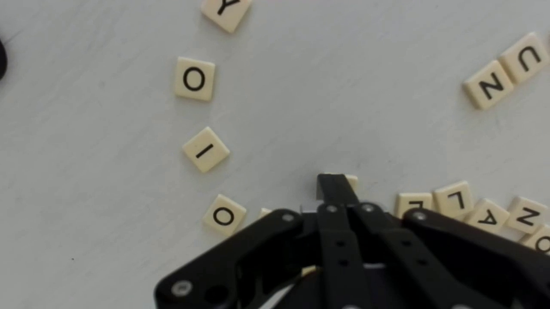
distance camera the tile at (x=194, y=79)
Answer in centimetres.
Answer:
15.7 centimetres
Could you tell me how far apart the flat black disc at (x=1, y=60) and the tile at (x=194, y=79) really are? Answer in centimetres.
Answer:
9.3 centimetres
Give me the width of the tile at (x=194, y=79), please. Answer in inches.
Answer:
0.8 inches
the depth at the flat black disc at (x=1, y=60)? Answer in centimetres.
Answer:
15.3 centimetres
